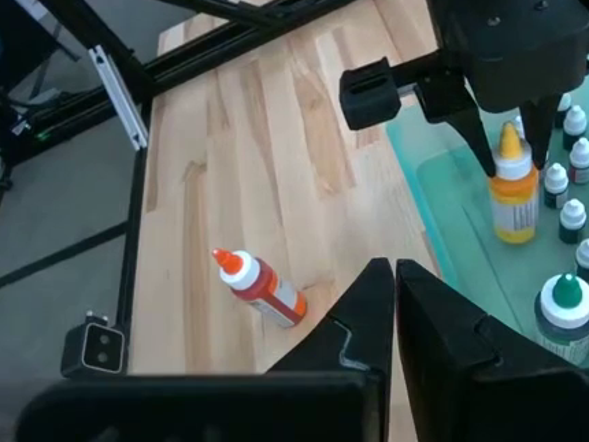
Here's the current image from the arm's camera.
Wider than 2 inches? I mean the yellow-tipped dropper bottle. Nope
